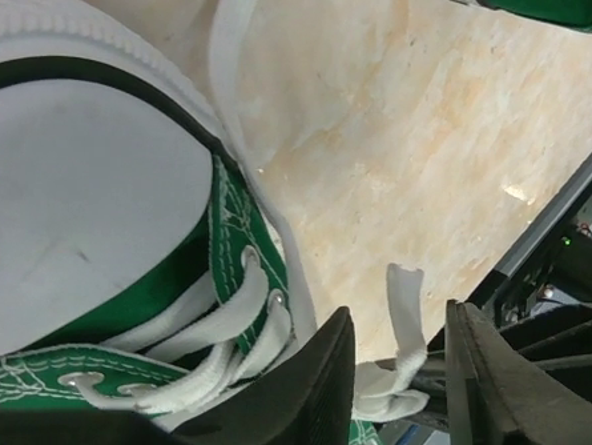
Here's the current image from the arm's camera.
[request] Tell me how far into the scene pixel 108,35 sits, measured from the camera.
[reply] 12.1 centimetres
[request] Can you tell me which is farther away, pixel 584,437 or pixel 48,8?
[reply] pixel 48,8
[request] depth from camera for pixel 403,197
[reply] 29.8 centimetres
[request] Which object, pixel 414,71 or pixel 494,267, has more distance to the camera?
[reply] pixel 494,267
